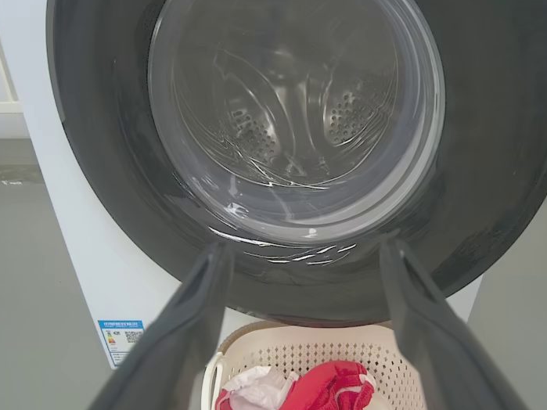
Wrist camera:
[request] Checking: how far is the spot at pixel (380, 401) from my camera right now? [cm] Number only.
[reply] 56.7
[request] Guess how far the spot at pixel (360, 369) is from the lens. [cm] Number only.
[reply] 54.1
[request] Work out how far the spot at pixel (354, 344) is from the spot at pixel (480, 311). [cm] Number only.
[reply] 35.6
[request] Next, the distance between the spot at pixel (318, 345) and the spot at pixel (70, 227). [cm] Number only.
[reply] 38.2
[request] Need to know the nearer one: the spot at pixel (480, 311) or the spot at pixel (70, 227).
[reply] spot at pixel (70, 227)
